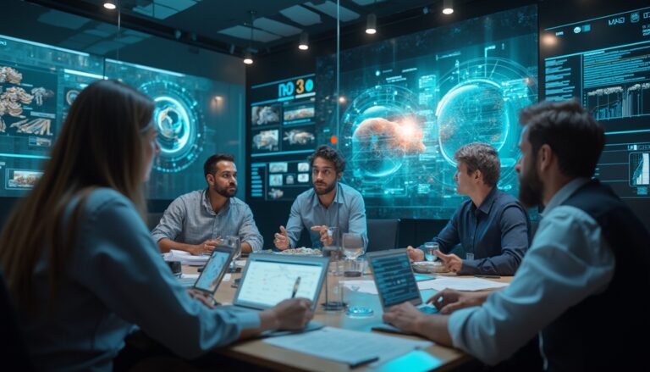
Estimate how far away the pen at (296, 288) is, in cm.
154.2
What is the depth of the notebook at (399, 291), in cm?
157.5
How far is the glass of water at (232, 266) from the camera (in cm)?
250.6
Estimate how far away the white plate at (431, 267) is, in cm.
251.6
